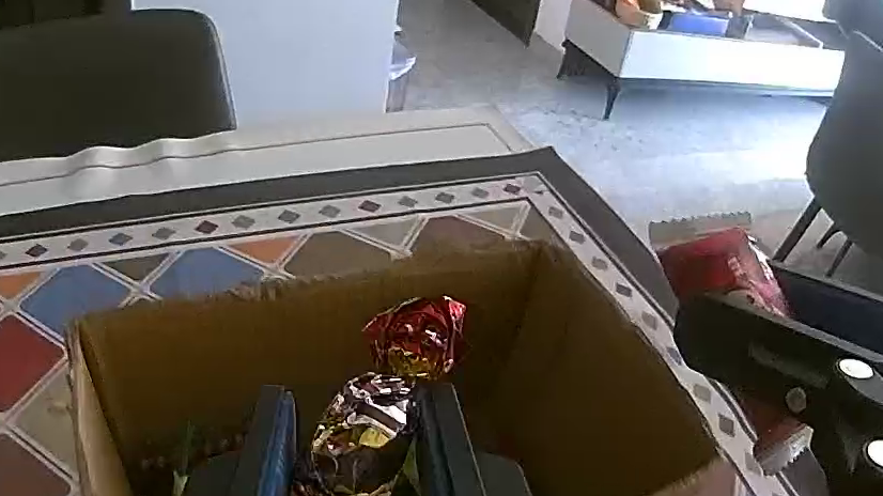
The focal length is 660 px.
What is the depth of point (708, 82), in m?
2.383
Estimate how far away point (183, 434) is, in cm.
31.4
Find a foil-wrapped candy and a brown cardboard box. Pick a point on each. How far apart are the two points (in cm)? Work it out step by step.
Foil-wrapped candy: at (346, 473), depth ≈ 10.9 cm
Brown cardboard box: at (560, 386), depth ≈ 33.2 cm
Gap across the image ≈ 11.8 cm
Depth gap = 33.2 - 10.9 = 22.3 cm
Straight-line distance = √(gap across the image² + depth gap²) = √(11.8² + 22.3²) = 25.2 cm
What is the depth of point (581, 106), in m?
2.442
